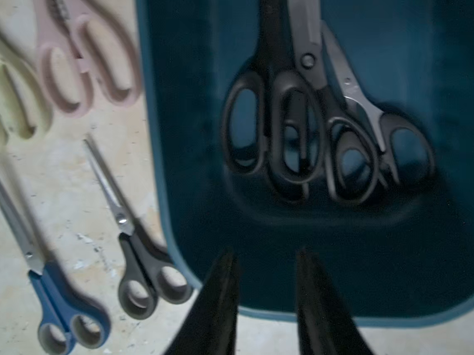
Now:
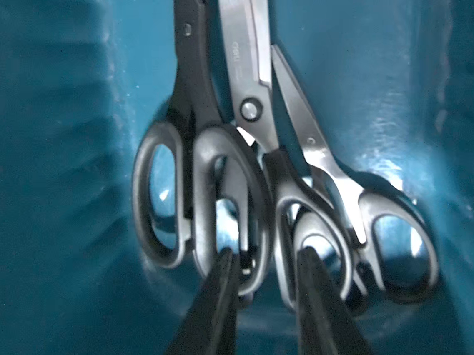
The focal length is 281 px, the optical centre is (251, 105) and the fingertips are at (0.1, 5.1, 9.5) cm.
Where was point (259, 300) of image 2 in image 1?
[310, 205]
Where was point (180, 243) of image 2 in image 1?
[259, 154]
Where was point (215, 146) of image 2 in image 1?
[289, 80]
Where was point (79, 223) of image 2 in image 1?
[191, 139]
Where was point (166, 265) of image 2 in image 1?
[246, 173]
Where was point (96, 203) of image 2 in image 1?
[196, 133]
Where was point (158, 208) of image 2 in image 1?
[232, 144]
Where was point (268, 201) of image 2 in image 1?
[321, 120]
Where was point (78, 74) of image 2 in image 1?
[195, 40]
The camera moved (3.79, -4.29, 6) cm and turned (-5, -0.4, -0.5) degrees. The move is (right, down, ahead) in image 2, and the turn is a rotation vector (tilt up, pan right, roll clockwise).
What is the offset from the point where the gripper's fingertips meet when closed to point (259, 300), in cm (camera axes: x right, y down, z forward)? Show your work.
Same point in image 1: (310, 205)
Lens distortion: small
Without the rotation = (310, 205) rotated by (5, 0.4, 0.5) degrees = (310, 179)
Disparity in y = 179 - 300 = -121 px
Pixels from centre = 179 - 105 = 74 px
Depth = (focal length * move down - pixels from centre * move ahead) / disparity = (281 * (-4.29) - 74 * 6) / (-121) = (-1205.49 - 444) / (-121) = -1649.49 / (-121) = 13.6 cm
Right of the camera: about 0.4 cm
Down from the camera: about 8.8 cm
Offset = (right, down, depth) - fingertips = (0.4, 8.8, 13.6) - (0.1, 5.1, 9.5) = (0.3, 3.7, 4.1) cm
Would the fingertips close on that exact spot? no
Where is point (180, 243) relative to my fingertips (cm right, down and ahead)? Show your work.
Same point in image 1: (259, 154)
Lens distortion: small
Without the rotation = (259, 154) rotated by (5, 0.4, 0.5) degrees = (261, 129)
Disparity in y = 129 - 243 = -114 px
Pixels from centre = 129 - 105 = 24 px
Depth = (focal length * move down - pixels from centre * move ahead) / disparity = (281 * (-4.29) - 24 * 6) / (-114) = (-1205.49 - 144) / (-114) = -1349.49 / (-114) = 11.8 cm
Right of the camera: about -3.0 cm
Down from the camera: about 5.4 cm
Offset = (right, down, depth) - fingertips = (-3.0, 5.4, 11.8) - (0.1, 5.1, 9.5) = (-3.1, 0.3, 2.3) cm
Would the fingertips close on that exact spot? no
